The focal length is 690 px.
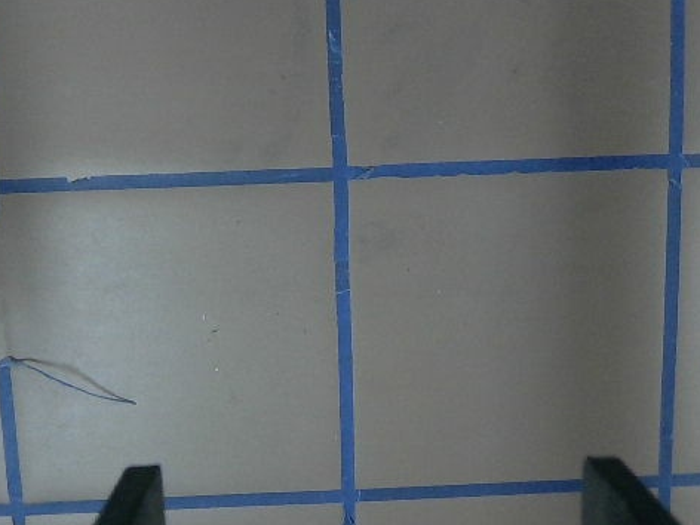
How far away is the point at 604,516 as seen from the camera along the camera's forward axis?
0.139m

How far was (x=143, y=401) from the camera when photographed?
0.502 meters

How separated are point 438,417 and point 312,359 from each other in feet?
0.339

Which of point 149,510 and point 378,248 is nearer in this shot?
point 149,510

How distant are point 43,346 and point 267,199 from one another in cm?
19.3

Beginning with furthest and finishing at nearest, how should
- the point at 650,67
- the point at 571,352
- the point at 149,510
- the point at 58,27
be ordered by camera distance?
the point at 571,352
the point at 650,67
the point at 58,27
the point at 149,510

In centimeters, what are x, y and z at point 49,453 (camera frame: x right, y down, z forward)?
(-22.1, 14.0, 50.4)

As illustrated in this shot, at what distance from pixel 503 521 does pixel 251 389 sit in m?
0.217

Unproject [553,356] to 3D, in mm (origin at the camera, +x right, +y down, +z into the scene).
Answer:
(150, 69, 515)

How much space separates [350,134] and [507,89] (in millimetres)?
114

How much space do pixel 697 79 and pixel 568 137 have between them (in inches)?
3.89

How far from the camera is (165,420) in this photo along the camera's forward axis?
19.90 inches

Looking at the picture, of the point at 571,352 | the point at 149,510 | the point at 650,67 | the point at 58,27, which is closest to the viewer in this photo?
the point at 149,510

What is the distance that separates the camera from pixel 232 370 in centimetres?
50.2

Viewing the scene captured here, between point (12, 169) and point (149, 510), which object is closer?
point (149, 510)

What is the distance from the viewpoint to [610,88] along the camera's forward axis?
48.2cm

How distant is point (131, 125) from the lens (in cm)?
46.5

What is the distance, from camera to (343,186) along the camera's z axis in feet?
1.584

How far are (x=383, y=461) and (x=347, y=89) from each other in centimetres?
27.4

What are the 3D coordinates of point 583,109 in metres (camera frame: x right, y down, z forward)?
(0.164, -0.108, 0.483)

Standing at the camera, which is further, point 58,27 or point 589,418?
point 589,418

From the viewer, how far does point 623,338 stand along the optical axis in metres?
0.516

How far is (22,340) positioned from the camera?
48.8 centimetres
